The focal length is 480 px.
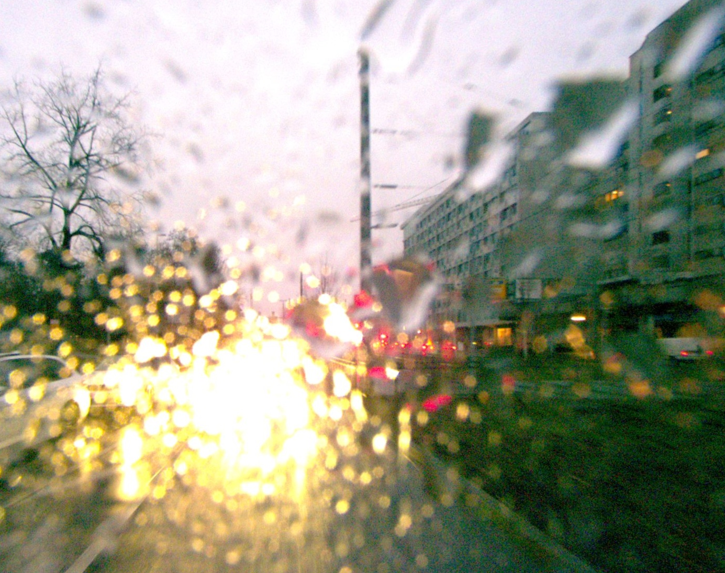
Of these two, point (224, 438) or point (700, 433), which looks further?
point (700, 433)

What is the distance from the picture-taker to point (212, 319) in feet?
188

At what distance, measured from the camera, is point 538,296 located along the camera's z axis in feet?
155

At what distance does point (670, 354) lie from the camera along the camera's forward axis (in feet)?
123

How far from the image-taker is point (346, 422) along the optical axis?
9.67 meters

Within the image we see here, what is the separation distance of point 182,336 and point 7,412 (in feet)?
127

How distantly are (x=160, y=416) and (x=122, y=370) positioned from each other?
1.53 meters

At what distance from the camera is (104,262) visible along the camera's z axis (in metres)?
28.9

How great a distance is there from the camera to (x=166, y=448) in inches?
276

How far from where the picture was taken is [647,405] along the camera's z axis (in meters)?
13.4

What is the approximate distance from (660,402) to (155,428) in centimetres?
1296

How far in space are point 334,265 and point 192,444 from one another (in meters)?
23.4

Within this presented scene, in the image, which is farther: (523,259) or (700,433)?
(523,259)

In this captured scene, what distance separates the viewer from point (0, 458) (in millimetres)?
4937

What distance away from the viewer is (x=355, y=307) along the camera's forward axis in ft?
44.0

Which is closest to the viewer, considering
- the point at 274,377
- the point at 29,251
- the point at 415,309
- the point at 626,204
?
the point at 274,377

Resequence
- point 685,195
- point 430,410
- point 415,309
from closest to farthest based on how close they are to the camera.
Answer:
1. point 430,410
2. point 415,309
3. point 685,195

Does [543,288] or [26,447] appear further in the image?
[543,288]

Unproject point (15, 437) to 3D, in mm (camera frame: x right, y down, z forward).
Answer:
(-4460, 1906, 5251)

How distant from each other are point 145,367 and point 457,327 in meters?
37.2

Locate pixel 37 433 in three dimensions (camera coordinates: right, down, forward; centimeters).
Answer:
(-452, 200, 576)

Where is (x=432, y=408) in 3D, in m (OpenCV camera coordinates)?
(1.57, 2.94, 11.64)

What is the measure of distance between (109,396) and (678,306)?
50.4 meters
